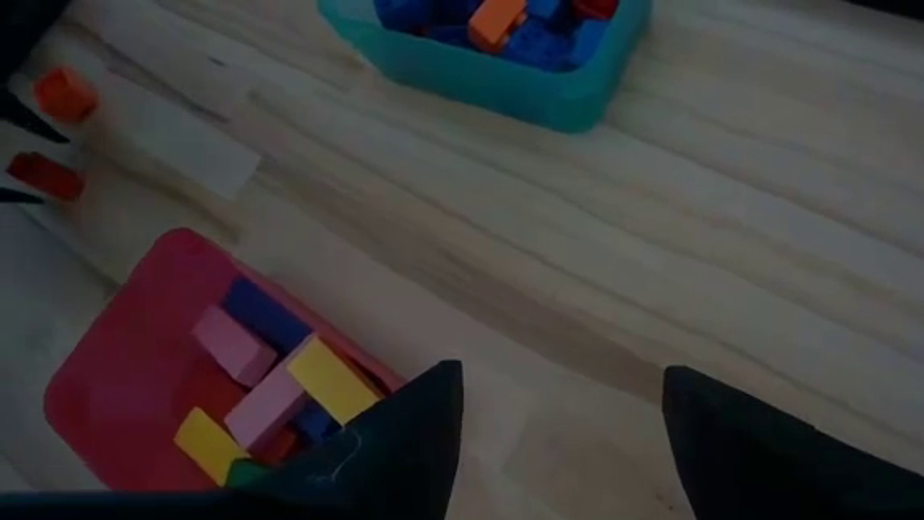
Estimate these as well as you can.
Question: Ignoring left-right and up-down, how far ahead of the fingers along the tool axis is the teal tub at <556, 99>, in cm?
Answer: 21.1

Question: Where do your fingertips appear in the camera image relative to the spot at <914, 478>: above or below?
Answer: above

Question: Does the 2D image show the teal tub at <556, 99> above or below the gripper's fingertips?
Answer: above

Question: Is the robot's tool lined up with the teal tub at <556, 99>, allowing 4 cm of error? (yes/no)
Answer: no

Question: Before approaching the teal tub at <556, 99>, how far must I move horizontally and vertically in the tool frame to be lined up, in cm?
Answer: 0.9 to the right, 5.5 up

